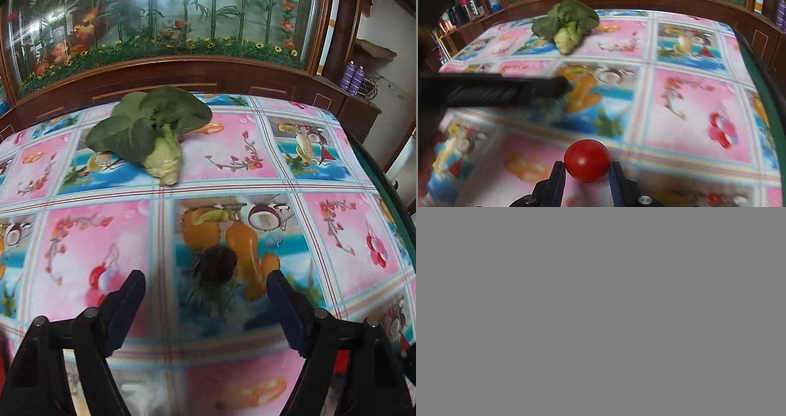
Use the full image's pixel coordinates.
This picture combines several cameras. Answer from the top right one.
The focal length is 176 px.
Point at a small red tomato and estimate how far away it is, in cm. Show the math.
Location: (587, 161)
Edges: (571, 144), (603, 176)
Size in pixels = √((603 - 571)² + (176 - 144)²) = 45 px
Physical size ≈ 3.3 cm
Depth = focal length × physical size / size in pixels = 176 × 3.3 / 45 = 12.9 cm
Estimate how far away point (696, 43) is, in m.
0.25
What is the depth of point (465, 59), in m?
0.41
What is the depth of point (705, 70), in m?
0.21
